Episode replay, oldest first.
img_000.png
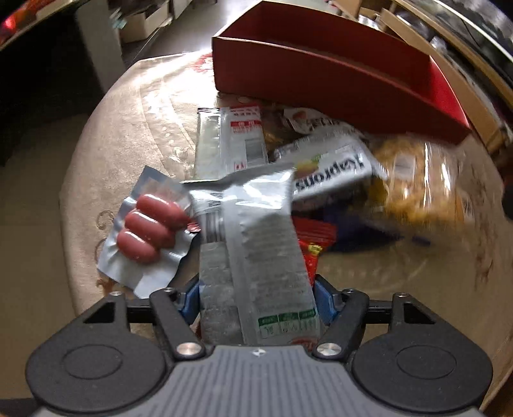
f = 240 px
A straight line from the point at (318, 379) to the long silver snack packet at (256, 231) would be 3.5 in long.
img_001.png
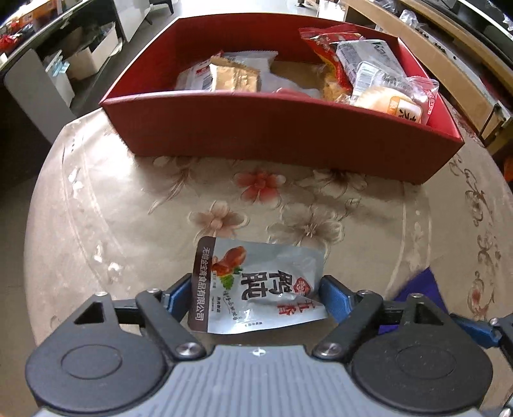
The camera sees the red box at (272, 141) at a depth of 6.4 in.
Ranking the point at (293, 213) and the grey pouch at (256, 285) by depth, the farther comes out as the point at (293, 213).
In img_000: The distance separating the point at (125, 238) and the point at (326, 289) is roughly 5.2 in.
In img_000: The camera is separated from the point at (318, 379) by 1.9 in.
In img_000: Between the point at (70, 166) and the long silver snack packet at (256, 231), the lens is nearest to the long silver snack packet at (256, 231).
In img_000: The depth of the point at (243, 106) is 7.7 in.
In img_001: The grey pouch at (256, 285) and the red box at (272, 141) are 3.9 in apart.
